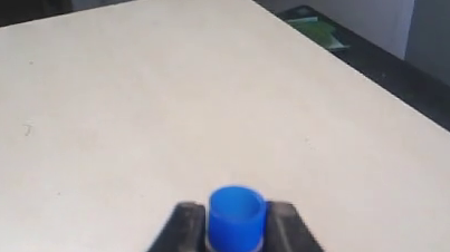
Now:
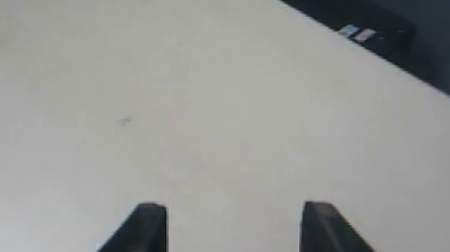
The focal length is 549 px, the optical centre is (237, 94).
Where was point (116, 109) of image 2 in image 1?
hidden
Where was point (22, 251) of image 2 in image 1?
out of view
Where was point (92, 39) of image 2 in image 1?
[220, 128]
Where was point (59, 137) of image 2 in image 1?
hidden
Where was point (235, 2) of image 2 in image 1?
[364, 107]
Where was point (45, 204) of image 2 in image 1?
out of view
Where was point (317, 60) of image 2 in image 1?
out of view
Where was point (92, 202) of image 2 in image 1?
out of view
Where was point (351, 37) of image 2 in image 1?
out of view
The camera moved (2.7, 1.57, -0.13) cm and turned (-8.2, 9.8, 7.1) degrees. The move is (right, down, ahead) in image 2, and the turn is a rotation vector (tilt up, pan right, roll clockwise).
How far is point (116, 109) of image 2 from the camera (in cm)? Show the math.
Same point in image 1: hidden, so can't triangulate
Depth by eye ≈ 40.6 cm
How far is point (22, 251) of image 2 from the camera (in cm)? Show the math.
Same point in image 1: out of view, so can't triangulate
Depth by eye ≈ 31.9 cm
